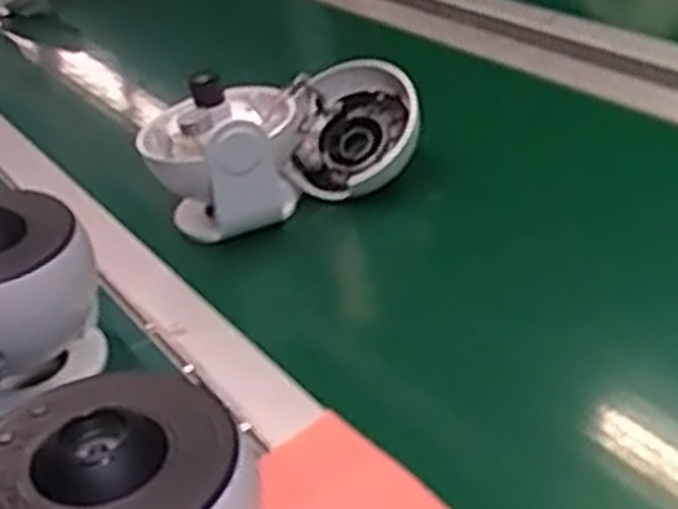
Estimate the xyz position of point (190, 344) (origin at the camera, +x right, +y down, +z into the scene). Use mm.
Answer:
(-95, 58, 642)

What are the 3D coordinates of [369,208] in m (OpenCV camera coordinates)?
(0.023, -0.035, 0.775)

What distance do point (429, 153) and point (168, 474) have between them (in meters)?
0.448

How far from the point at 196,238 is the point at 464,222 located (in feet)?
0.694

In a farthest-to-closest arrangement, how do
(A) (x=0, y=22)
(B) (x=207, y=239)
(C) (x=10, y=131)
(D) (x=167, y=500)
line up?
(A) (x=0, y=22) > (C) (x=10, y=131) > (B) (x=207, y=239) > (D) (x=167, y=500)

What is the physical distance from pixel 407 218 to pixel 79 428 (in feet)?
1.436

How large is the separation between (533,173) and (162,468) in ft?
1.531

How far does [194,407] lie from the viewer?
1.339ft

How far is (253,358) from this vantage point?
1.990ft

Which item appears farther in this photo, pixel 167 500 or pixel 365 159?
pixel 365 159

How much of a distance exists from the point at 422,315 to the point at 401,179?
120 mm

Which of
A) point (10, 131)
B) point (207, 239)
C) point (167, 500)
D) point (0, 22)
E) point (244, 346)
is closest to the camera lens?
point (167, 500)

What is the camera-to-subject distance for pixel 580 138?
2.453 feet

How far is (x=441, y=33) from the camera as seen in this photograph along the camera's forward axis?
3.591 feet

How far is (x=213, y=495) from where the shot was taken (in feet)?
1.191

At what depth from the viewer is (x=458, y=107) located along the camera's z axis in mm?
790

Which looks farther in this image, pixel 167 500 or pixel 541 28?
pixel 541 28

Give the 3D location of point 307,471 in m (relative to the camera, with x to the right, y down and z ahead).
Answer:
(-0.016, 0.111, 0.512)

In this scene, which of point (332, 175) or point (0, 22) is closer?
point (332, 175)

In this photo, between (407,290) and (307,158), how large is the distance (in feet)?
0.438

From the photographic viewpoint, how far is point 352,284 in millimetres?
798

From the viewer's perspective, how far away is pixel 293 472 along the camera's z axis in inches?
20.20

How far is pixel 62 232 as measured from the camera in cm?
58.9
